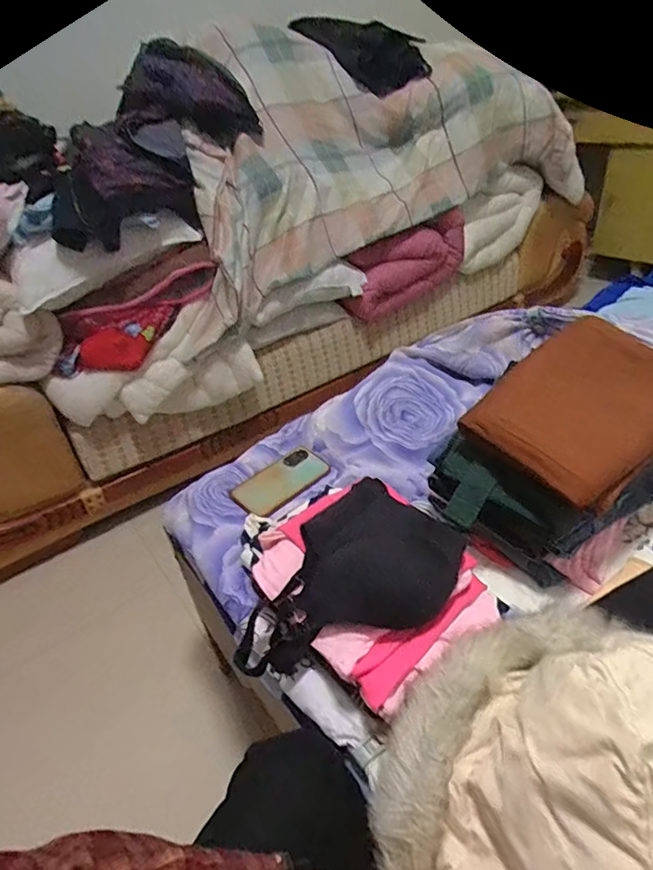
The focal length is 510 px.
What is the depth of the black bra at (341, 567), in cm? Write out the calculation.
Edge pixels: (366, 477), (259, 675)
Real size ~ 25.5 cm
Apparent size = sqrt((366 - 259)**2 + (675 - 477)**2) = 225 px
Distance = focal length * real size / apparent size = 510 * 25.5 / 225 = 57.8 cm
